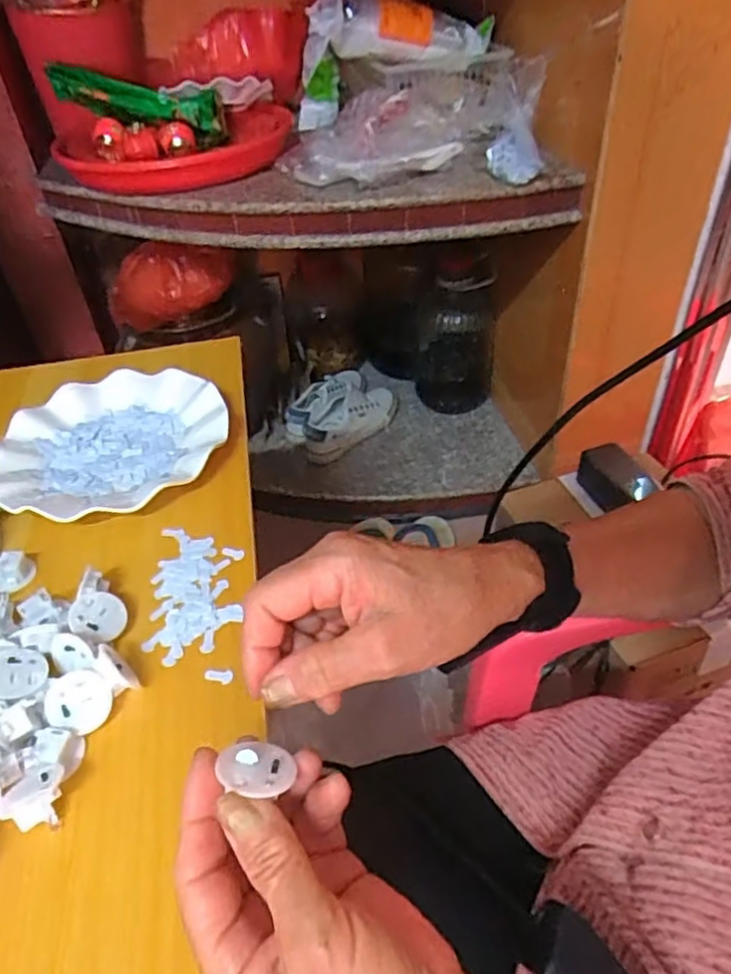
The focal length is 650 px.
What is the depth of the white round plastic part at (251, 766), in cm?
27.0
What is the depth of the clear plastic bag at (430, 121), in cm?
87.7
